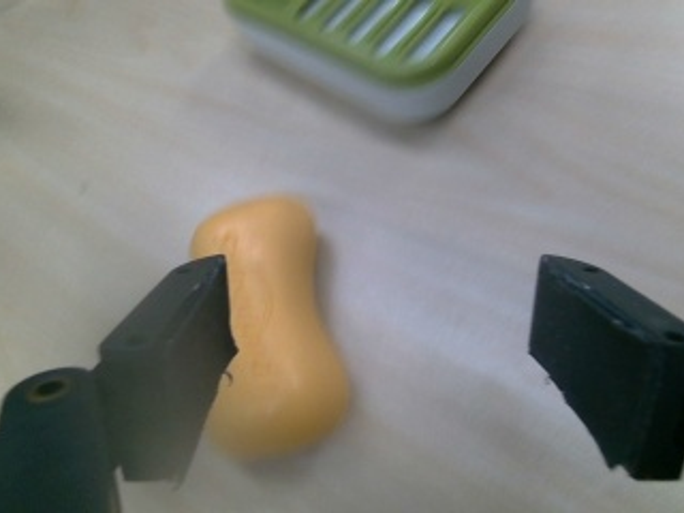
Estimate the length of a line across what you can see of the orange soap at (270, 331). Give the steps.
Actual span ≈ 8.8 cm
Endpoints: (258, 200), (283, 453)
Span in the image = √((283 - 258)² + (453 - 200)²) = 254 px
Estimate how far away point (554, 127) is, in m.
0.188
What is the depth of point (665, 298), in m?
0.153
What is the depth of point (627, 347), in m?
0.071
